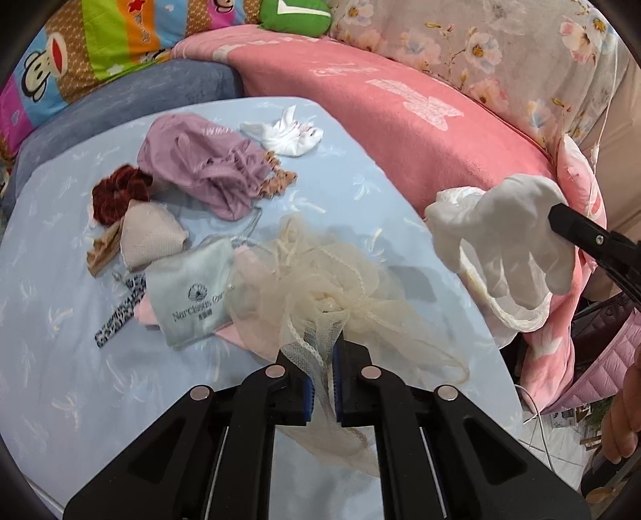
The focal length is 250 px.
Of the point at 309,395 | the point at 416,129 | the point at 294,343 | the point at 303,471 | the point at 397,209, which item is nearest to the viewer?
the point at 309,395

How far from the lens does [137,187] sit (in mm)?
186

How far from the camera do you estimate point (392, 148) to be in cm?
43.7

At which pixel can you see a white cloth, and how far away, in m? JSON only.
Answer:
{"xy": [501, 235], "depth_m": 0.123}

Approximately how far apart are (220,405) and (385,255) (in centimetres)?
21.2

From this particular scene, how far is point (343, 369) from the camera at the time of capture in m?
0.08

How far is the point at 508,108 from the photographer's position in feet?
2.08

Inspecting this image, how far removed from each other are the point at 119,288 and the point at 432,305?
29.8cm

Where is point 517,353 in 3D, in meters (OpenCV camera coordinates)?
(0.530, 0.256, 0.494)

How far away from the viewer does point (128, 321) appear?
5.98 inches

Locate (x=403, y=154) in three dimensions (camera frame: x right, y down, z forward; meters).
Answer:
(0.150, -0.208, 0.432)

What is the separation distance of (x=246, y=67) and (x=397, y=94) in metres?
0.41

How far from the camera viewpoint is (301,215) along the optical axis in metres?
0.25

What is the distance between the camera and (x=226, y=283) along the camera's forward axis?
166 mm

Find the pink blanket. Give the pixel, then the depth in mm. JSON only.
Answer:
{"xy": [401, 131], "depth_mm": 407}

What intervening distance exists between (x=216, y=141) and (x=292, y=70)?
421 mm

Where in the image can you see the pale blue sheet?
(71, 360)

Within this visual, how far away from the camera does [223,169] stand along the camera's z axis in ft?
0.62

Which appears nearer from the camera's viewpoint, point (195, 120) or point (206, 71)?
point (195, 120)

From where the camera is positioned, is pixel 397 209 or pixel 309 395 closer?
pixel 309 395
